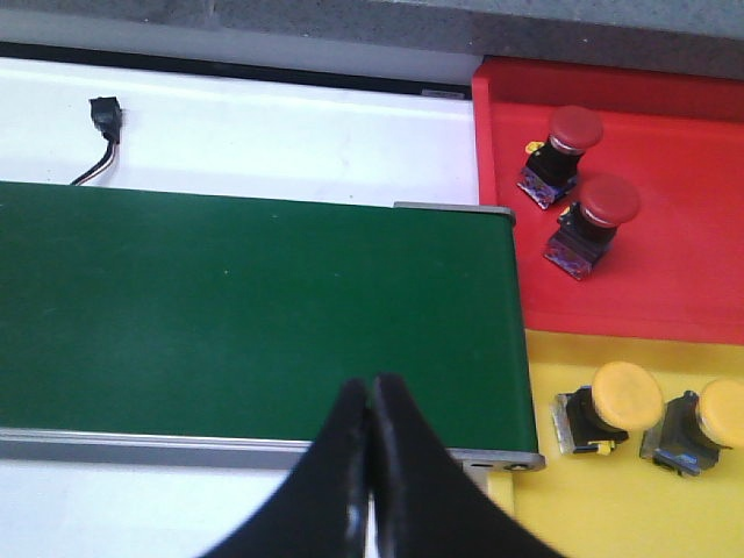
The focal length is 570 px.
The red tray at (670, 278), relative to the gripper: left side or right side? right
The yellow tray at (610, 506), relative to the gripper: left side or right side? right
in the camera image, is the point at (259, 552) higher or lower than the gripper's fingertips lower
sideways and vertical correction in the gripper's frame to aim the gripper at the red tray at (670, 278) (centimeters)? 21.7 cm to the right and 8.7 cm down
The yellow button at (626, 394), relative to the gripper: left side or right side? right
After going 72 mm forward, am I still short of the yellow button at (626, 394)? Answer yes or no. yes
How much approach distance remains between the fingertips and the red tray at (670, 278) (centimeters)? ~29.8 cm
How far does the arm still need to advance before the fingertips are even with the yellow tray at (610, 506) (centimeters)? ~17.4 cm
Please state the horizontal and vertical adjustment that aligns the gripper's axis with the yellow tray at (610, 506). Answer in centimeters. 14.0 cm to the right and 18.3 cm down
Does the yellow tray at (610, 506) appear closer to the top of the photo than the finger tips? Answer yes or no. no
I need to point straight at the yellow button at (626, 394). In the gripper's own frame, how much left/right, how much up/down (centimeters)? 13.0 cm to the right and 9.8 cm down
